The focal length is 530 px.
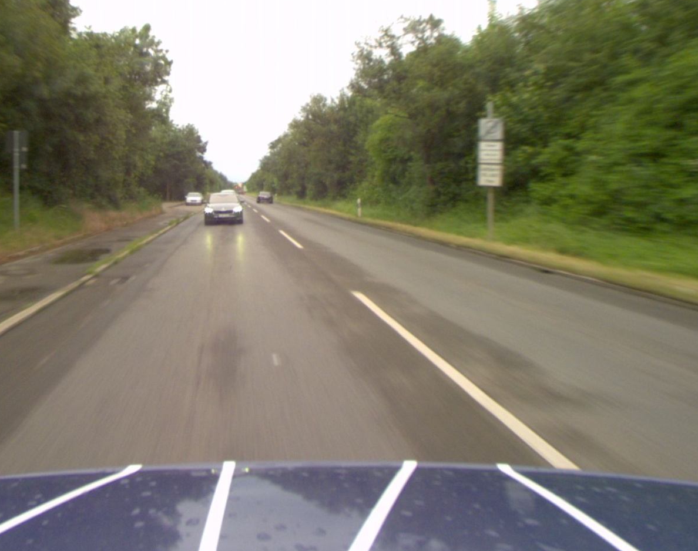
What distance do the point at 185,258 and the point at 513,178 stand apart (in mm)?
12400

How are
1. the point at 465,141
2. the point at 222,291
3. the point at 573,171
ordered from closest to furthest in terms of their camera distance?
1. the point at 222,291
2. the point at 573,171
3. the point at 465,141

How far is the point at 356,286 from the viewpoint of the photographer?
30.2 feet

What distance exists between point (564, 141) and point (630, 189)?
188 inches

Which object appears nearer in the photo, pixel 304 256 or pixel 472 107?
pixel 304 256

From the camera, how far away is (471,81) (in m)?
20.9

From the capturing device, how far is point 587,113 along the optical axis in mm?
17812

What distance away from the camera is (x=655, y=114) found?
14.9 meters

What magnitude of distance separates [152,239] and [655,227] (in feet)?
44.4

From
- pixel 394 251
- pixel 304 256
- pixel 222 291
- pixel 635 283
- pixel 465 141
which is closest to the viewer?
pixel 222 291

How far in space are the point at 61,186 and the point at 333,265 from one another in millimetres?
13699

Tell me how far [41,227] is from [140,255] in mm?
3575

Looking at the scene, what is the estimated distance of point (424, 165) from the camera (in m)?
25.3

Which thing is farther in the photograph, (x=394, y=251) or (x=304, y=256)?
(x=394, y=251)

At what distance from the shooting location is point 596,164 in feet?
53.8

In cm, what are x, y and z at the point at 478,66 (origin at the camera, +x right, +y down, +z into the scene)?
(500, -850, 2233)

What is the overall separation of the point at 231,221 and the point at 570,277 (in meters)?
15.5

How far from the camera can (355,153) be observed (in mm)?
42963

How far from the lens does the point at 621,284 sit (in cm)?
992

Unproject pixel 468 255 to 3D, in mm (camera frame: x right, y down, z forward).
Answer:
(2815, -590, 14722)

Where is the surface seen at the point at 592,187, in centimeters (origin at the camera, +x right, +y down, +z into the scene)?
(613, -244, 1573)

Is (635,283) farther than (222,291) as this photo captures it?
Yes

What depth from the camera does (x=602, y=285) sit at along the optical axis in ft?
33.2
